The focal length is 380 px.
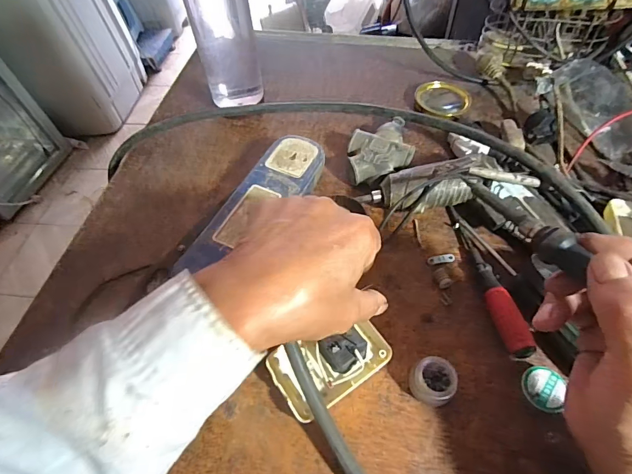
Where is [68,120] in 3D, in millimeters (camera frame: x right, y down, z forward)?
(-973, -459, 1502)

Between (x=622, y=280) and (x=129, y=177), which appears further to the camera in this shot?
(x=129, y=177)

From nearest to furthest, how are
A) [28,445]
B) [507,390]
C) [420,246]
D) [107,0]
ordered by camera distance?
[28,445] < [507,390] < [420,246] < [107,0]

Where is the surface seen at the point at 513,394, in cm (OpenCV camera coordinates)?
(15.4, 12.3, 29.8)

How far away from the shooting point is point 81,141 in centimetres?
157.4

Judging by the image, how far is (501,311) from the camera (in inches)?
12.42

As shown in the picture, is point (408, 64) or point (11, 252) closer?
point (408, 64)

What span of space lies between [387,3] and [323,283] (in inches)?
78.29

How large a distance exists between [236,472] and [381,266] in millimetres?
206

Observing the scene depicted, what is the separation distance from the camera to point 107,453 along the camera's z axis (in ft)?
0.587

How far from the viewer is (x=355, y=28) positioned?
1.742 m

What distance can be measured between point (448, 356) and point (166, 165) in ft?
1.173

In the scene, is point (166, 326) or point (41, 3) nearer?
point (166, 326)

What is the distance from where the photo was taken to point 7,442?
7.36 inches

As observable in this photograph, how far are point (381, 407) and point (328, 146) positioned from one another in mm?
288

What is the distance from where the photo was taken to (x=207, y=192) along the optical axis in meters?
0.417

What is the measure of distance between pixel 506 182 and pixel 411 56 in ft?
0.892

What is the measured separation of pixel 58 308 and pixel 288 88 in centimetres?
36.6

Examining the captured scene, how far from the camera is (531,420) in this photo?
11.19 inches

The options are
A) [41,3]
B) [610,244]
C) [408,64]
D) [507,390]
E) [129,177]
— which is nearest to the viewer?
[610,244]

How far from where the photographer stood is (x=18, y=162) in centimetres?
148.5

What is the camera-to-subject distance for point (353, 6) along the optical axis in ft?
5.658

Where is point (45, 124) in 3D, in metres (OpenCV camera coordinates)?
(-1.027, -0.426, 1.450)
